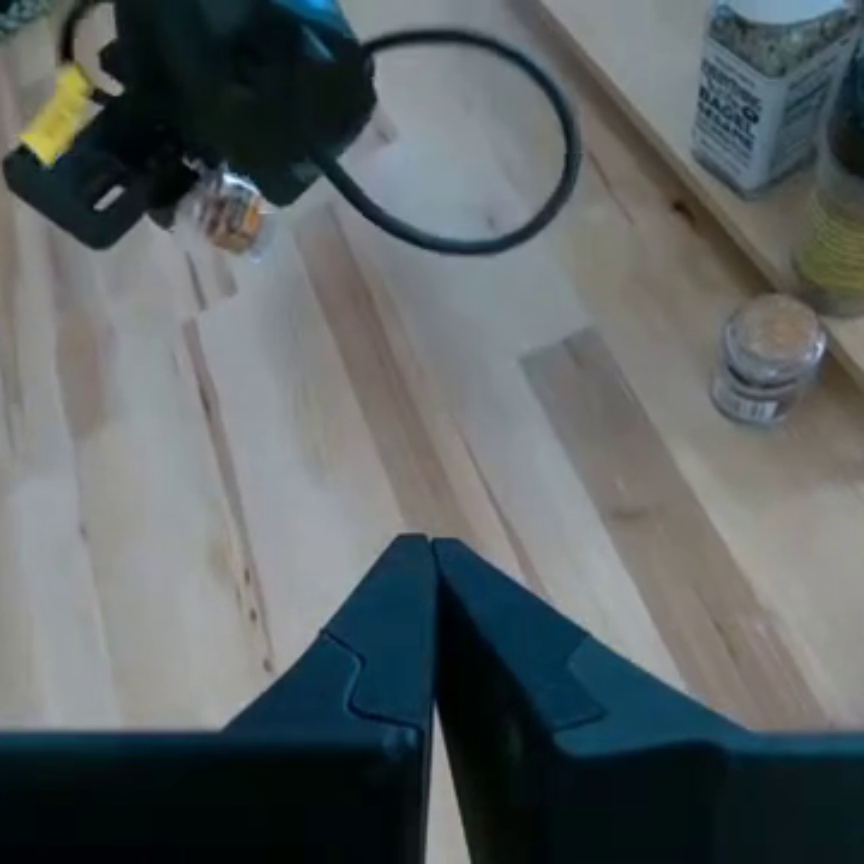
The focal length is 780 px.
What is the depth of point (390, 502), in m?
0.40
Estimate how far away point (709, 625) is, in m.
0.34
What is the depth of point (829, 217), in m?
0.28
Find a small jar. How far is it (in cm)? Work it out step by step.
Position in the image: (771, 334)
Edge pixels: (724, 350), (817, 370)
Apparent size = √((817 - 724)² + (370 - 350)²) = 95 px
Real size ≈ 3.7 cm
Distance = focal length · real size / apparent size = 780 · 3.7 / 95 = 30.4 cm
